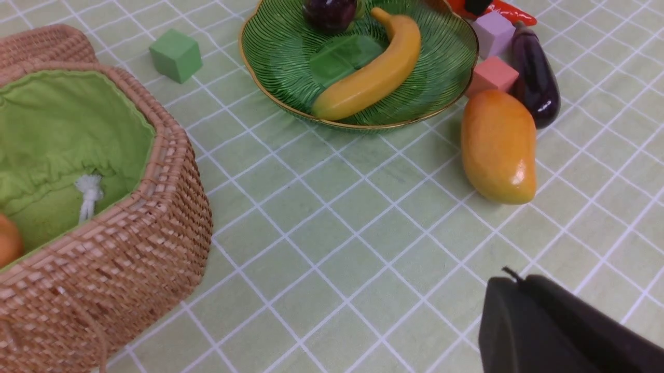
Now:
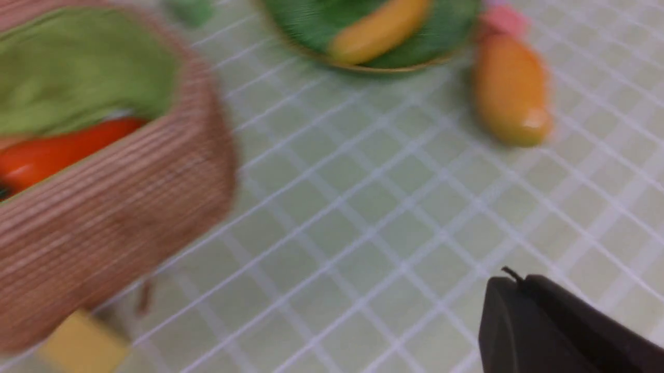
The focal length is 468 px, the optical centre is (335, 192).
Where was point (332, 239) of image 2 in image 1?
[312, 307]
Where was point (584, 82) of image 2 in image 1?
[574, 135]
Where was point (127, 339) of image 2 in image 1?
out of view
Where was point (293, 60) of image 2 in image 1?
[277, 114]
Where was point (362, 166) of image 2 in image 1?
[345, 226]
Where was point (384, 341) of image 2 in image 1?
out of view
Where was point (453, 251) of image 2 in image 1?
[438, 320]
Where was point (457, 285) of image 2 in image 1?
[442, 359]
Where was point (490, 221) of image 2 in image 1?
[477, 287]
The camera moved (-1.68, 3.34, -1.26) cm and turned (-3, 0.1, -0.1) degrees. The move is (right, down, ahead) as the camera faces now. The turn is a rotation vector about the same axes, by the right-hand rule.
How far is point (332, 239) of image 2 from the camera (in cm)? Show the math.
Match in image 1: (312, 307)
Lens distortion: small
Without the rotation = (312, 307) rotated by (3, -0.1, 0.1) degrees = (311, 281)
Parallax in y = 281 - 239 = 42 px
Pixels from centre = 281 - 192 = 89 px
Depth = (focal length * move down - pixels from centre * move ahead) / parallax = (468 * 3.34 - 89 * (-1.26)) / 42 = (1563.12 - (-112.14)) / 42 = 1675.26 / 42 = 39.9 cm
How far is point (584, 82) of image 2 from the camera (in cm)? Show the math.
Match in image 1: (574, 135)
Lens distortion: small
Without the rotation = (574, 135) rotated by (3, -0.1, 0.1) degrees = (575, 110)
Parallax in y = 110 - 82 = 28 px
Pixels from centre = 110 - 192 = -82 px
Depth = (focal length * move down - pixels from centre * move ahead) / parallax = (468 * 3.34 - (-82) * (-1.26)) / 28 = (1563.12 - 103.32) / 28 = 1459.8 / 28 = 52.1 cm
